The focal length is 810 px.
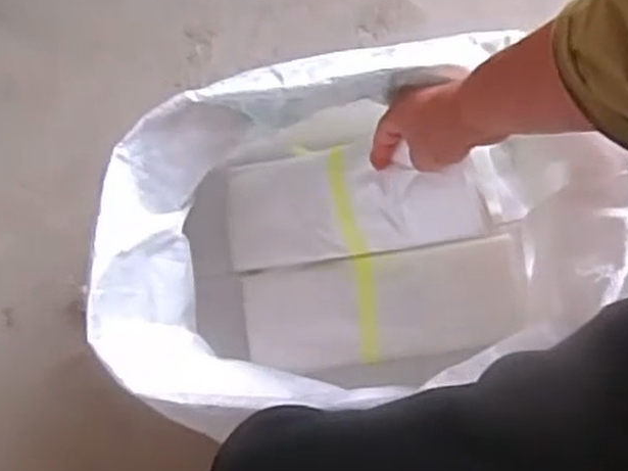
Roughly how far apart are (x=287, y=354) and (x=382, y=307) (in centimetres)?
10.3

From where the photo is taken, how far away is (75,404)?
0.811m

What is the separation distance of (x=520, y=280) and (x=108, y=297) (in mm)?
412

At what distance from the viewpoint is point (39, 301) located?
838 millimetres

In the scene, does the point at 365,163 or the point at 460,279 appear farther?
the point at 460,279

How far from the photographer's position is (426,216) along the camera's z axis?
713 mm

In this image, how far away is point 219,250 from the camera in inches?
30.70

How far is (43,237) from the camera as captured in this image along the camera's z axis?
33.48 inches

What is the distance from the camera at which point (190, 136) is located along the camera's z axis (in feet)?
2.029

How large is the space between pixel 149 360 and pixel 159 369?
0.011 m

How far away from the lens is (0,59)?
88.7cm

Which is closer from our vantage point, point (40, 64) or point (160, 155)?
point (160, 155)

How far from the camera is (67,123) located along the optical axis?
87.6 cm

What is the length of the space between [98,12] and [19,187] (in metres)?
0.207

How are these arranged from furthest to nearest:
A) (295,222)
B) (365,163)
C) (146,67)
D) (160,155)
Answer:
(146,67), (295,222), (365,163), (160,155)

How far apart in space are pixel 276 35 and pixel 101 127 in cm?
20.9

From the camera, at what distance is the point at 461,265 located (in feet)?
2.634

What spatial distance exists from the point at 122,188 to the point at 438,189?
0.263 meters

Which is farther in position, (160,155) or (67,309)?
(67,309)

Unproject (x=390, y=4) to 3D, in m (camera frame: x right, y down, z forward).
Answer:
(0.083, -0.252, 0.878)

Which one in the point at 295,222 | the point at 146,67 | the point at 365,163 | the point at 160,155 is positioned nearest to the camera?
the point at 160,155

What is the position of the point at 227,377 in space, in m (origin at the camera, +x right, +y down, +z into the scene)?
(-0.064, 0.105, 0.609)

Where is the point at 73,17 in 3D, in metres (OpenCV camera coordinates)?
(-0.262, -0.237, 0.892)
